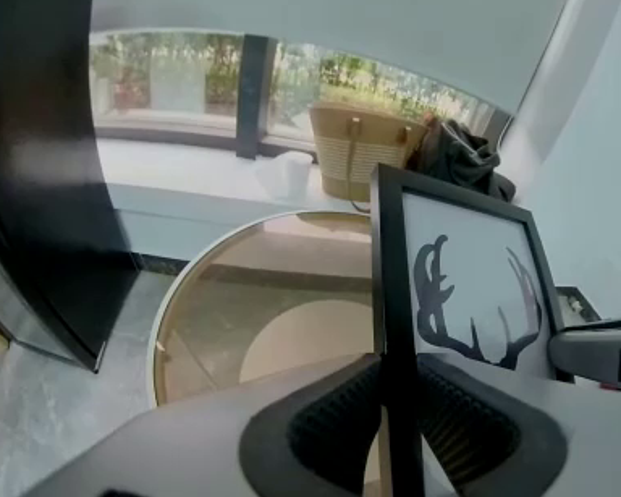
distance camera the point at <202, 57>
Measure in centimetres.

77.6 centimetres.

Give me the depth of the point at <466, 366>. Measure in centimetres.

7.8 centimetres.

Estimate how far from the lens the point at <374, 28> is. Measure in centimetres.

49.2 centimetres.

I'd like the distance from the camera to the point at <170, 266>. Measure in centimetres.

87.1 centimetres.

